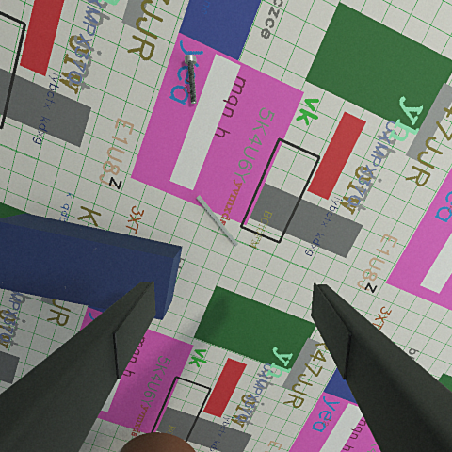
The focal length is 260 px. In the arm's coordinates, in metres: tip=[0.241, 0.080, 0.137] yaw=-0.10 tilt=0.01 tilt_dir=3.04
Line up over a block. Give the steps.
Block: at (79, 262)
Going straight down, the gripper lands at: (236, 245)
Offset right in the image ≈ -0.105 m
Offset up in the image ≈ -0.006 m
Image right, in the arm's axes = (cos(yaw), sin(yaw)) = (cos(-0.10), sin(-0.10)) = (0.995, -0.100)
Image up, in the arm's axes = (-sin(yaw), cos(yaw)) = (0.100, 0.995)
Move = offset right × image right + offset up × image up = -0.105 × (0.995, -0.100) + (-0.006) × (0.100, 0.995) = (-0.105, 0.005) m
Goal = tip + move = (0.241, 0.080) + (-0.105, 0.005) = (0.136, 0.085) m
Distance to move = √((-0.105)² + 0.005²) = 0.105 m
Lined up before the move (within 0.02 m)? 0.105 ≥ 0.02, so no
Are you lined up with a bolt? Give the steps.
Bolt: at (190, 63)
Going straight down, the gripper lands at: (236, 245)
Offset right in the image ≈ -0.033 m
Offset up in the image ≈ 0.125 m
Image right, in the arm's axes = (cos(yaw), sin(yaw)) = (cos(-0.10), sin(-0.10)) = (0.995, -0.100)
Image up, in the arm's axes = (-sin(yaw), cos(yaw)) = (0.100, 0.995)
Move = offset right × image right + offset up × image up = -0.033 × (0.995, -0.100) + 0.125 × (0.100, 0.995) = (-0.020, 0.128) m
Goal = tip + move = (0.241, 0.080) + (-0.020, 0.128) = (0.221, 0.208) m
Distance to move = √((-0.020)² + 0.128²) = 0.130 m
Lined up (within 0.02 m)? 0.130 ≥ 0.02, so no
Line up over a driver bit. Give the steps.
Driver bit: at (217, 220)
Going straight down, the gripper lands at: (236, 245)
Offset right in the image ≈ -0.015 m
Offset up in the image ≈ 0.020 m
Image right, in the arm's axes = (cos(yaw), sin(yaw)) = (cos(-0.10), sin(-0.10)) = (0.995, -0.100)
Image up, in the arm's axes = (-sin(yaw), cos(yaw)) = (0.100, 0.995)
Move = offset right × image right + offset up × image up = -0.015 × (0.995, -0.100) + 0.020 × (0.100, 0.995) = (-0.013, 0.021) m
Goal = tip + move = (0.241, 0.080) + (-0.013, 0.021) = (0.228, 0.101) m
Distance to move = √((-0.013)² + 0.021²) = 0.025 m
Lined up before the move (within 0.02 m)? 0.025 ≥ 0.02, so no
